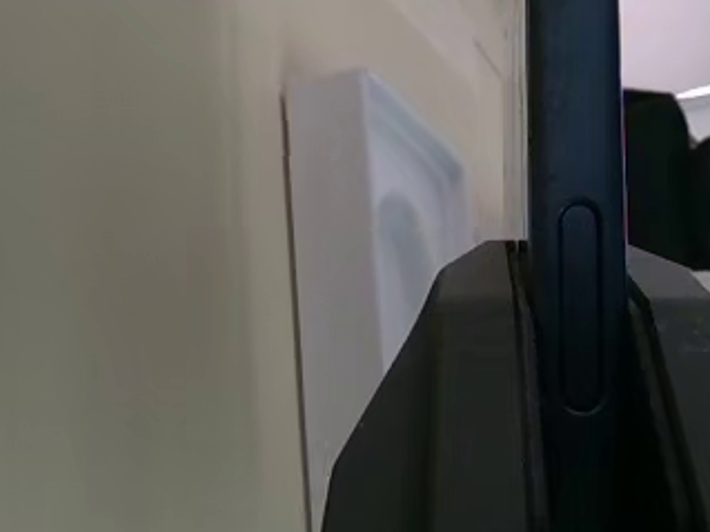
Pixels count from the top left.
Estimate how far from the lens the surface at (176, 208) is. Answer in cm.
17.5 cm
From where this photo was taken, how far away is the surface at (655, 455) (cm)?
6.2 cm
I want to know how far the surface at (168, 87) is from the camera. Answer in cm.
17.9 cm
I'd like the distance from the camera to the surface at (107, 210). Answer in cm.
15.5 cm
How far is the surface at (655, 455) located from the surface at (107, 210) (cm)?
11.5 cm
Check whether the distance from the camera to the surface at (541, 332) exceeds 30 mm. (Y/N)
Y
